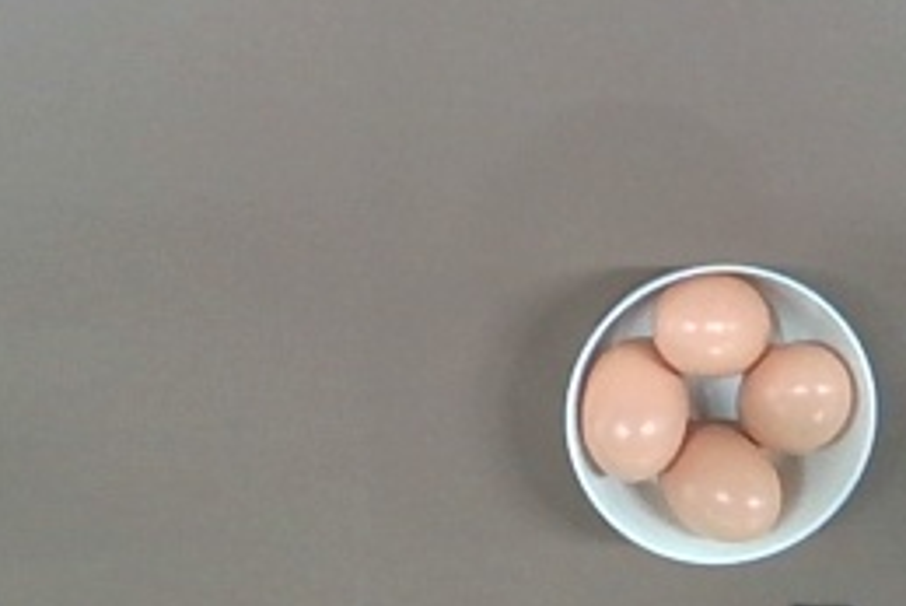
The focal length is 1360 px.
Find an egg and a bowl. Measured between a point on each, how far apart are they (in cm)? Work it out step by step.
Egg: at (718, 488), depth ≈ 50.8 cm
Bowl: at (820, 478), depth ≈ 52.7 cm
Difference across the image ≈ 4.3 cm
Depth difference = 52.7 - 50.8 = 1.9 cm
Straight-line distance = √(difference across the image² + depth difference²) = √(4.3² + 1.9²) = 4.7 cm
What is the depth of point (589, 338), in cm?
52.3
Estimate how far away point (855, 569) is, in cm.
57.2
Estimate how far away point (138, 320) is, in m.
0.554
